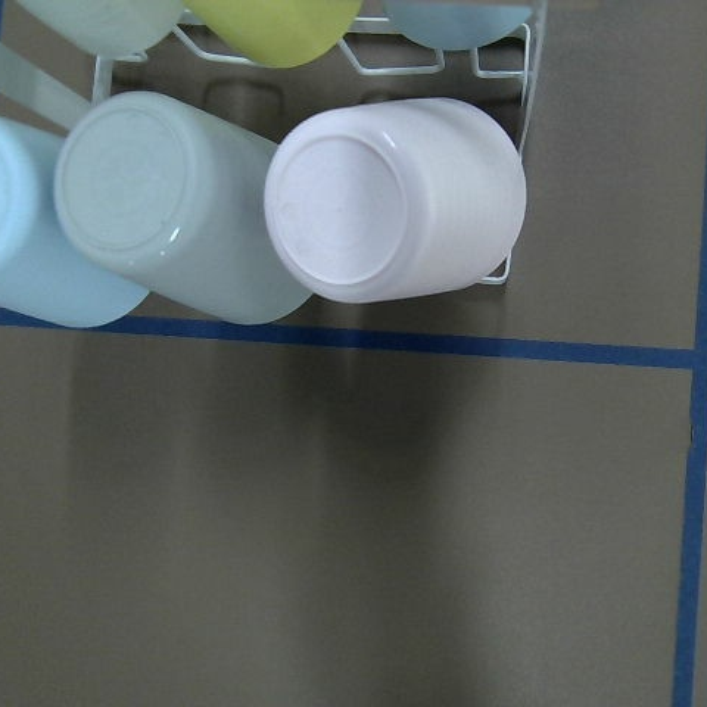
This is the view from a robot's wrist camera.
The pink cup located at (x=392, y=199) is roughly 5.9 centimetres across.
